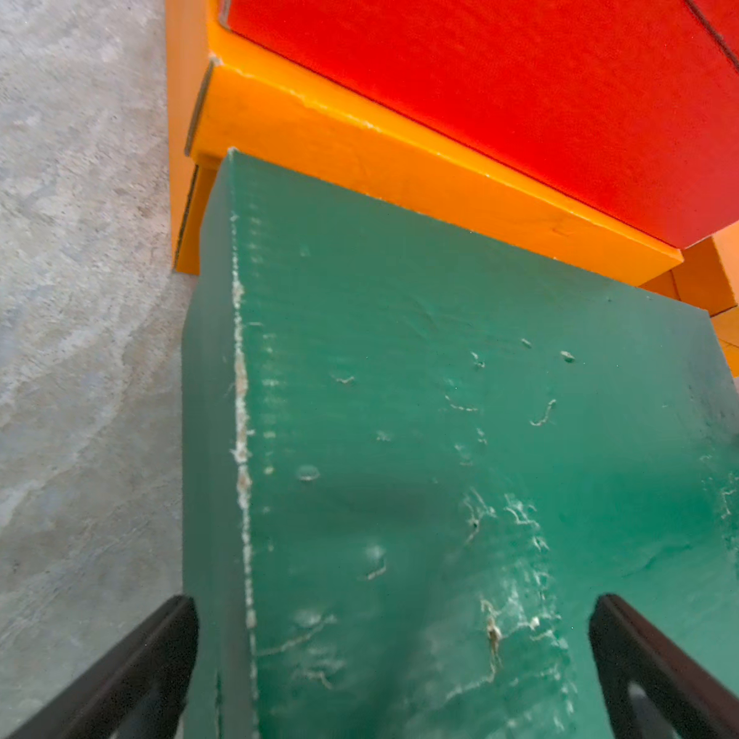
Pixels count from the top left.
Work out how much the end effector should move sideways and vertically to point at the lid located at (454, 448). Tell me briefly.
Answer: Shift it 1.7 centimetres to the right and 1.3 centimetres up.
Still short of the lid located at (454, 448) after the jaws advance 3 centimetres straight ahead? Answer yes or no.
Answer: Yes.
